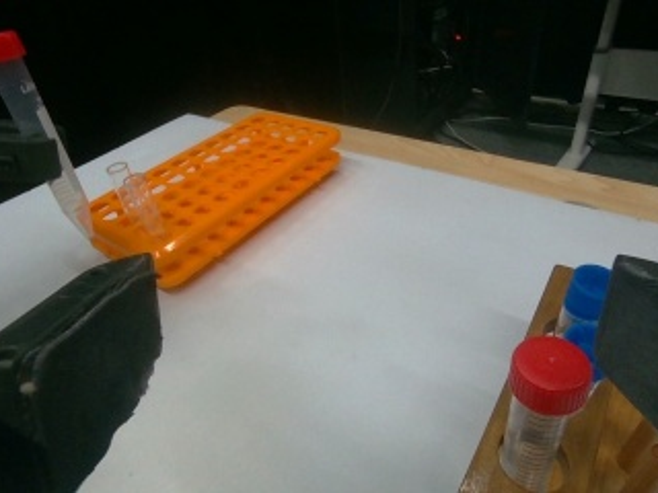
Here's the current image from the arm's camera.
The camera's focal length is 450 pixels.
pixel column 253, row 389 range from camera ... 28.3 cm
front-most of pixel column 194, row 465, pixel column 628, row 38 ... Pixel column 194, row 465
pixel column 342, row 440 distance from lens ... 25.0 cm
pixel column 253, row 389 to pixel column 210, row 77 straight line ... 138.8 cm
pixel column 210, row 77 depth ... 146.3 cm
distance camera to pixel column 599, row 58 ... 139.8 cm
camera range to pixel column 558, row 257 ... 34.7 cm
